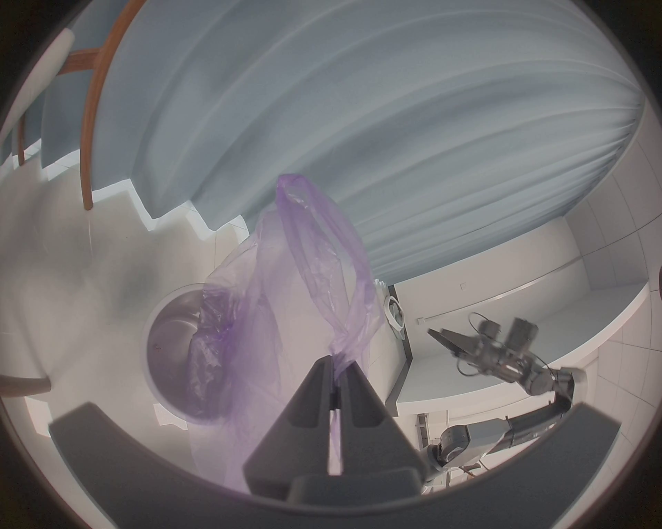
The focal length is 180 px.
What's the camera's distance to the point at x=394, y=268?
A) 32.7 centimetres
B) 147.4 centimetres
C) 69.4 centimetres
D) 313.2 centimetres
B)
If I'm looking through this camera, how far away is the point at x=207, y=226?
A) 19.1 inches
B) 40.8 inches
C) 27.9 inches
A)
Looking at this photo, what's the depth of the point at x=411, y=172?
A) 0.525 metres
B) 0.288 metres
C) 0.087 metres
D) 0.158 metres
A)
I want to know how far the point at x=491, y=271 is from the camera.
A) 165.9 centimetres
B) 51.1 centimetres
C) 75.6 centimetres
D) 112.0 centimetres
A)
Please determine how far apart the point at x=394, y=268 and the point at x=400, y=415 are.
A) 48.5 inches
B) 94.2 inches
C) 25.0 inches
A)
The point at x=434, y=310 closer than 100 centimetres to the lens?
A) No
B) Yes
A)
